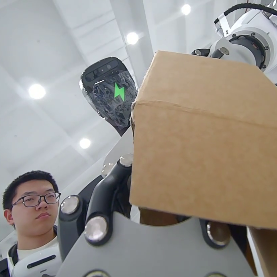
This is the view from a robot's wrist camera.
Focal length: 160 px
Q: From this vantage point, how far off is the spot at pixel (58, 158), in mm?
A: 4200
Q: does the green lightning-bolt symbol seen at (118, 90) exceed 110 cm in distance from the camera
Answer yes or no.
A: No.
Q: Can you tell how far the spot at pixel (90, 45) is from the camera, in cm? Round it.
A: 323
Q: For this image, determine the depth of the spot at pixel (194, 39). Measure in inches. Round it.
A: 170
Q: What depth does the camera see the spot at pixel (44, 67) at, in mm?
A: 3153
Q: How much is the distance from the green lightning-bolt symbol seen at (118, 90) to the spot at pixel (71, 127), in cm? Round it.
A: 379
